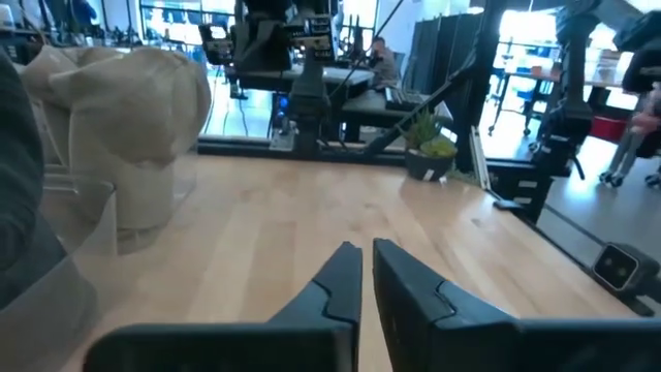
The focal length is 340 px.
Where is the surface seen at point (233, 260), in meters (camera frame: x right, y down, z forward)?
(-0.113, 0.081, 0.380)

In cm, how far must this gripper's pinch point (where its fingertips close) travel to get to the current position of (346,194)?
47.8

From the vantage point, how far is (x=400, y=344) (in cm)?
7.7

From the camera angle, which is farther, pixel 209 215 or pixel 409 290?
pixel 209 215

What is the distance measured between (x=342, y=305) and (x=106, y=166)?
1.206ft

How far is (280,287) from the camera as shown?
34.6 centimetres

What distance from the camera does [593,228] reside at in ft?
7.889

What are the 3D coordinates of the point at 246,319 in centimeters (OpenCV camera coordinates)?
(-7.9, 11.7, 30.1)

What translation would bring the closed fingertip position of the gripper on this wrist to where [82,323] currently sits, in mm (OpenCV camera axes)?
(-224, 95, 172)

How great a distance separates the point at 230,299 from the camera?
0.323 m

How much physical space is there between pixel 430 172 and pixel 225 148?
0.439 meters

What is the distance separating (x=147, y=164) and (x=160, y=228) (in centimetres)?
10.4

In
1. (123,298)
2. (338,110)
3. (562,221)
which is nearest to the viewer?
(123,298)

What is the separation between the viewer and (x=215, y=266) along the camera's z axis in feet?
1.210

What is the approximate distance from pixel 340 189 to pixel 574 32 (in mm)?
616

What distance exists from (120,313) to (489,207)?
0.558 meters

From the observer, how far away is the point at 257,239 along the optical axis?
42.7 cm

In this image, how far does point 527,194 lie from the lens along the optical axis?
80.3 cm

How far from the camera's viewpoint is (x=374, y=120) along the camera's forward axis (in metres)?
1.085

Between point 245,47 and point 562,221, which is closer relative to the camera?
point 245,47

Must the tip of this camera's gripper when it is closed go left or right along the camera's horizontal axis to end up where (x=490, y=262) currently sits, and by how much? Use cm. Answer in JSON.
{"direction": "right", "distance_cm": 18.9}

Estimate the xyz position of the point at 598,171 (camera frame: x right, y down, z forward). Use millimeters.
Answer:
(2958, -210, 3688)

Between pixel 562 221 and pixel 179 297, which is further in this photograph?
pixel 562 221

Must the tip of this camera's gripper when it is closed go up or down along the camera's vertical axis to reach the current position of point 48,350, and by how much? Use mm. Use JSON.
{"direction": "down", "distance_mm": 102}

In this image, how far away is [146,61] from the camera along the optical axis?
334mm

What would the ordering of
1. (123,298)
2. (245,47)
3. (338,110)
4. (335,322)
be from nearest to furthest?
(335,322) → (123,298) → (245,47) → (338,110)

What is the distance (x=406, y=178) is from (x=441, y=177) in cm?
7.3
